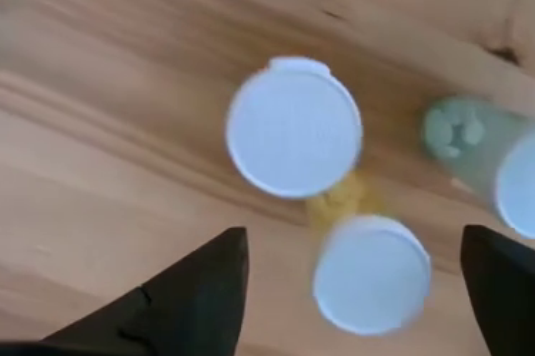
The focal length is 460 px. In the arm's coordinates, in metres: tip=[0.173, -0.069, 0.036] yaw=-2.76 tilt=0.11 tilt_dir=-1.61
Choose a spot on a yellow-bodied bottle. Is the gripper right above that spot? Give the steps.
Yellow-bodied bottle: at (370, 271)
Going straight down, the gripper lands at: (364, 243)
Offset right in the picture ≈ -0.001 m
Offset up in the picture ≈ -0.002 m
Picture right, in the arm's axes = (cos(yaw), sin(yaw)) = (cos(-2.76), sin(-2.76)) = (-0.928, -0.372)
Picture up, in the arm's axes = (-sin(yaw), cos(yaw)) = (0.372, -0.928)
Move = offset right × picture right + offset up × picture up = -0.001 × (-0.928, -0.372) + (-0.002) × (0.372, -0.928) = (0.000, 0.002) m
New position = tip + move = (0.173, -0.069) + (0.000, 0.002) = (0.173, -0.067) m
Length of the move = √(0.000² + 0.002²) = 0.002 m
Lined up (within 0.02 m)? 0.002 < 0.02, so yes
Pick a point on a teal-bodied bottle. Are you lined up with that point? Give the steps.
Teal-bodied bottle: at (524, 165)
Going straight down, the gripper lands at: (364, 243)
Offset right in the picture ≈ 0.032 m
Offset up in the picture ≈ 0.022 m
Picture right, in the arm's axes = (cos(yaw), sin(yaw)) = (cos(-2.76), sin(-2.76)) = (-0.928, -0.372)
Picture up, in the arm's axes = (-sin(yaw), cos(yaw)) = (0.372, -0.928)
Move = offset right × picture right + offset up × picture up = 0.032 × (-0.928, -0.372) + 0.022 × (0.372, -0.928) = (-0.022, -0.032) m
New position = tip + move = (0.173, -0.069) + (-0.022, -0.032) = (0.151, -0.101) m
Length of the move = √((-0.022)² + (-0.032)²) = 0.039 m
Lined up (within 0.02 m)? 0.039 ≥ 0.02, so no
